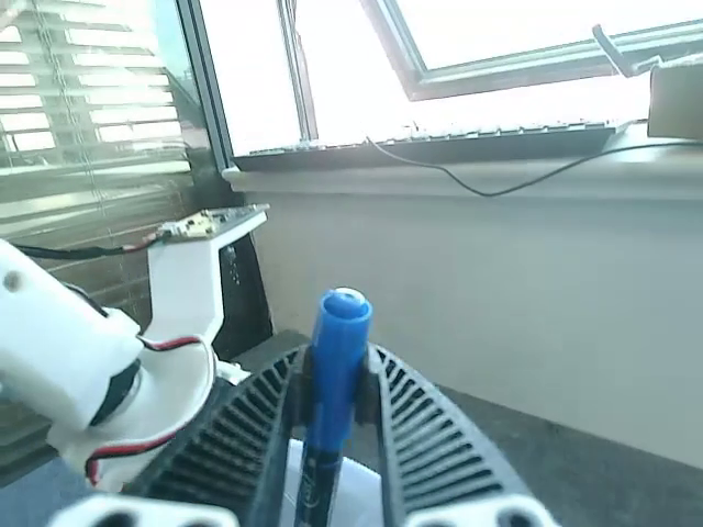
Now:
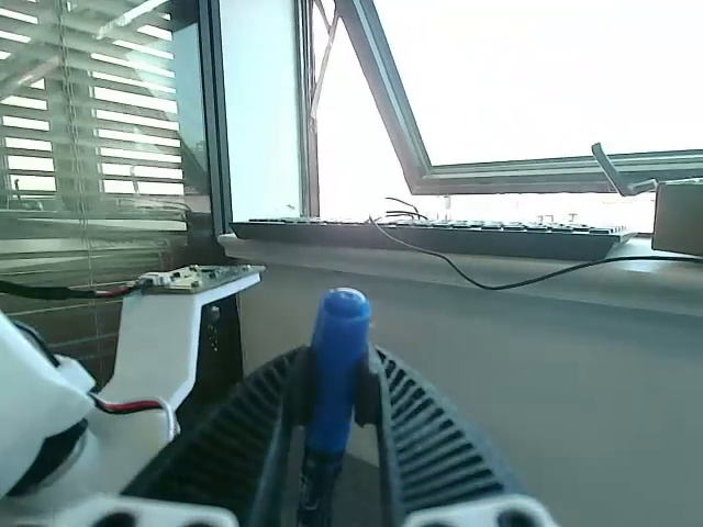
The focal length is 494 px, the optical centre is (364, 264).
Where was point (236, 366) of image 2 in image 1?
[259, 295]
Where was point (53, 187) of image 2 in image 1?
[51, 142]
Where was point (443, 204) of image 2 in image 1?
[442, 109]
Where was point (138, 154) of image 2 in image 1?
[129, 97]
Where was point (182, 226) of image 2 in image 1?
[185, 166]
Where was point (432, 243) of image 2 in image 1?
[430, 155]
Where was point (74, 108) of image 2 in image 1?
[56, 57]
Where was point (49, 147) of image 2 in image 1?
[39, 102]
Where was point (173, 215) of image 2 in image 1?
[174, 155]
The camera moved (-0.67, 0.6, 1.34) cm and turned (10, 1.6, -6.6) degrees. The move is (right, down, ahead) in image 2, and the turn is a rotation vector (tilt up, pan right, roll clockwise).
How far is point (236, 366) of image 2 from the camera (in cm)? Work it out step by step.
Match in image 1: (259, 295)
Lens distortion: small
Without the rotation = (259, 295) rotated by (-10, -1.6, 6.6) degrees = (234, 370)
Disparity in y = 370 - 366 = 4 px, too small to triangulate
Depth by eye: about 65.8 cm
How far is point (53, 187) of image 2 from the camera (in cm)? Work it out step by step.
Match in image 1: (51, 142)
Lens distortion: small
Without the rotation = (51, 142) rotated by (-10, -1.6, 6.6) degrees = (53, 194)
Disparity in y = 194 - 187 = 7 px, too small to triangulate
Depth by eye: about 51.5 cm
